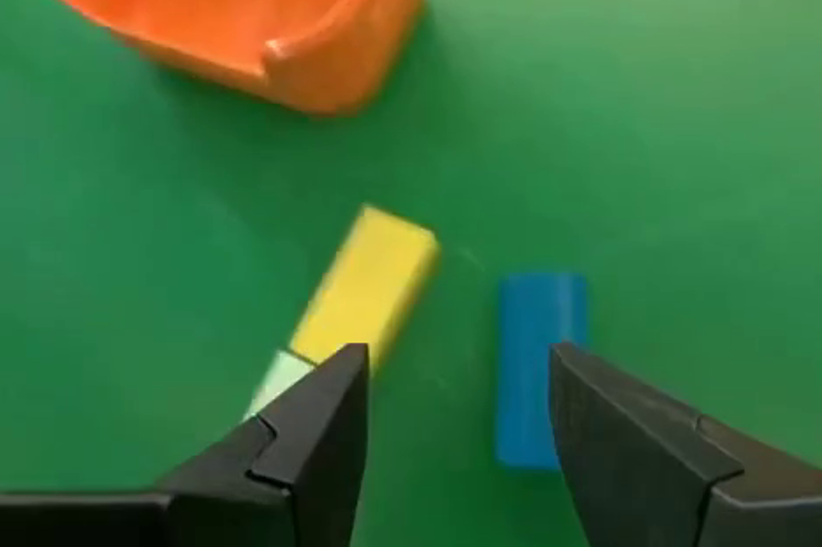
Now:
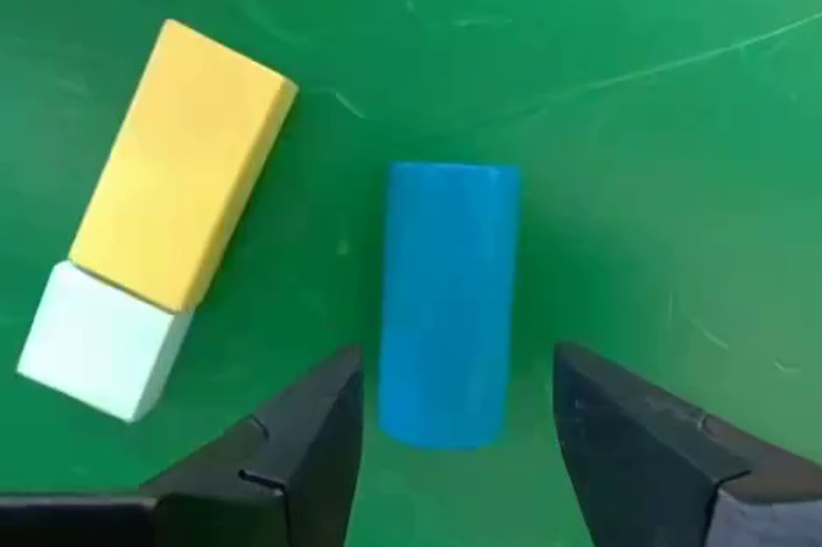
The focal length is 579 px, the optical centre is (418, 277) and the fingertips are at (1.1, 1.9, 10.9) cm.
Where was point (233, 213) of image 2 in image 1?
[397, 324]
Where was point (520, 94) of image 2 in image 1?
[591, 244]
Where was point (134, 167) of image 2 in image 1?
[332, 295]
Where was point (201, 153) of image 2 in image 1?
[379, 282]
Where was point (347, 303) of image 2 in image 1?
[474, 396]
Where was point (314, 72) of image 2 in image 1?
[452, 240]
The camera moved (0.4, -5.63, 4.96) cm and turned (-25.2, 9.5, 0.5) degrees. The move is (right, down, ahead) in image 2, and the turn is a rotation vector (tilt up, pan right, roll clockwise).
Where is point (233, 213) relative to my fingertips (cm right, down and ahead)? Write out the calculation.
Same point in image 1: (397, 324)
Lens distortion: small
Without the rotation = (397, 324) rotated by (25.2, -9.5, -0.5) degrees = (292, 58)
Shift in y = 58 - 213 = -155 px
Pixels from centre = 58 - 277 = -219 px
Depth = (focal length * move down - pixels from centre * move ahead) / shift = (579 * (-5.63) - (-219) * 4.96) / (-155) = (-3259.77 - (-1086.24)) / (-155) = -2173.53 / (-155) = 14.0 cm
Right of the camera = (x - centre x) * depth / focal length = (233 - 418) * 14.0 / 579 = -4.5 cm
Down from the camera = (y - centre y) * depth / focal length = (213 - 277) * 14.0 / 579 = -1.5 cm
Offset = (right, down, depth) - fingertips = (-4.5, -1.5, 14.0) - (1.1, 1.9, 10.9) = (-5.6, -3.4, 3.1) cm
Between the fingers? no
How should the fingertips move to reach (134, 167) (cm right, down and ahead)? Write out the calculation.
Same point in image 1: (332, 295)
Lens distortion: small
Without the rotation = (332, 295) rotated by (25.2, -9.5, -0.5) degrees = (215, 22)
Shift in y = 22 - 167 = -145 px
Pixels from centre = 22 - 277 = -255 px
Depth = (focal length * move down - pixels from centre * move ahead) / shift = (579 * (-5.63) - (-255) * 4.96) / (-145) = (-3259.77 - (-1264.8)) / (-145) = -1994.97 / (-145) = 13.8 cm
Right of the camera = (x - centre x) * depth / focal length = (134 - 418) * 13.8 / 579 = -6.8 cm
Down from the camera = (y - centre y) * depth / focal length = (167 - 277) * 13.8 / 579 = -2.6 cm
Offset = (right, down, depth) - fingertips = (-6.8, -2.6, 13.8) - (1.1, 1.9, 10.9) = (-7.9, -4.5, 2.9) cm
Between the fingers? no
